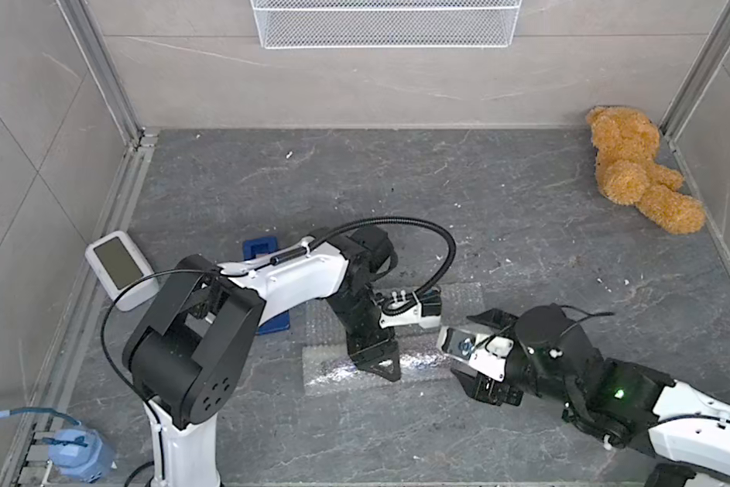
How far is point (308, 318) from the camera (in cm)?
94.9
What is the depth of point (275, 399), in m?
0.868
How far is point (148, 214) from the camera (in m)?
1.097
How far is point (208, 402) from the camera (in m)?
0.500
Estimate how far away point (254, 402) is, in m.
0.865
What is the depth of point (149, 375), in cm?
50.6
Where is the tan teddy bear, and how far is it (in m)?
(622, 179), 0.954 m
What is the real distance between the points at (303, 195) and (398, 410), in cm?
45.4
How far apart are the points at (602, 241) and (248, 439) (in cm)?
70.3
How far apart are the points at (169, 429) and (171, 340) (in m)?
0.095
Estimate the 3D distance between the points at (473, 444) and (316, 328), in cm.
30.1
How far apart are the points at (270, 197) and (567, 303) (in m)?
0.588
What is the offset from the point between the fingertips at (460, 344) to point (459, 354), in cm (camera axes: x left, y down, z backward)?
2.1, -2.6, 13.4
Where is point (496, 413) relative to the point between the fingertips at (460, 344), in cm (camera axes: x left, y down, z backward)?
-6.2, 11.9, -4.6
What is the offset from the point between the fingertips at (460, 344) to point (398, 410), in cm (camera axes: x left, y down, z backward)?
8.7, 11.5, -4.7
